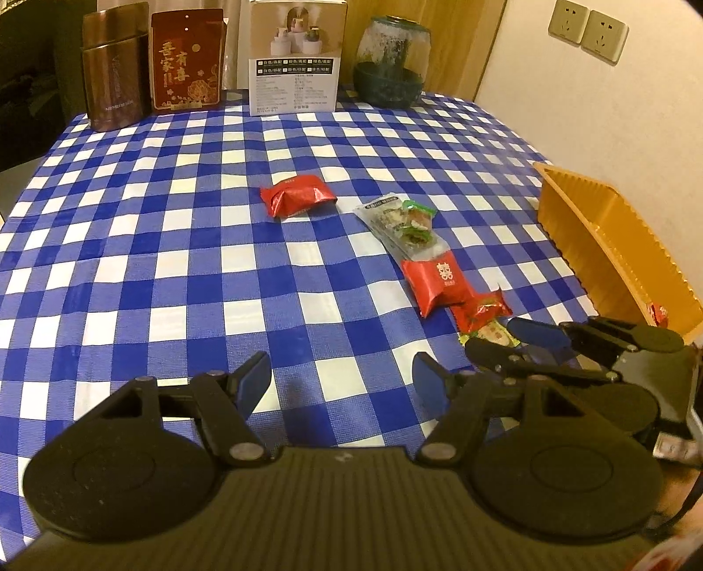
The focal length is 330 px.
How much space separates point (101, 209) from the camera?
0.262 metres

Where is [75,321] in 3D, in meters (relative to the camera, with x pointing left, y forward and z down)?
(0.199, 0.184, 0.033)

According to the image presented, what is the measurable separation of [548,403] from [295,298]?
7.38 inches

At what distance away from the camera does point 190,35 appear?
328 mm

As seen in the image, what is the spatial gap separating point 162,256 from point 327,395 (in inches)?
6.73

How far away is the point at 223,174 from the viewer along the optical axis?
12.84 inches

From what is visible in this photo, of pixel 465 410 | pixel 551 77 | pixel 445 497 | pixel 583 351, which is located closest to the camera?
pixel 445 497

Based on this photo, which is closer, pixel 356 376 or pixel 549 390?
pixel 549 390

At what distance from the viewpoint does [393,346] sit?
0.223 m

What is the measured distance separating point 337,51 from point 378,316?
384 mm

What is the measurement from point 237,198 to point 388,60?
352 mm

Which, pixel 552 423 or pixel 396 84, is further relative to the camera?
pixel 396 84

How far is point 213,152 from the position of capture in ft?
1.162

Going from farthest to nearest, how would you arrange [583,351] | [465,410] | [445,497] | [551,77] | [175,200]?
1. [551,77]
2. [175,200]
3. [583,351]
4. [465,410]
5. [445,497]

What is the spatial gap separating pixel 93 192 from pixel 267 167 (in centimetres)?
20.5

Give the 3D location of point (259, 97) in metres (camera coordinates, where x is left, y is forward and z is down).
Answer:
(0.120, 0.415, -0.262)

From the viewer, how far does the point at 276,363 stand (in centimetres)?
20.1

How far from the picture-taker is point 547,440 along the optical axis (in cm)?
5.5

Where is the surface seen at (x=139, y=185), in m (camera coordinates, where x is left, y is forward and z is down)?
(0.216, 0.293, -0.098)

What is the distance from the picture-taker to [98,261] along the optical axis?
0.730ft

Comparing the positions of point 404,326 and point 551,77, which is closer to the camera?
point 404,326

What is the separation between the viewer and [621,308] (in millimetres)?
229

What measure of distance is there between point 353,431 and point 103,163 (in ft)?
1.337
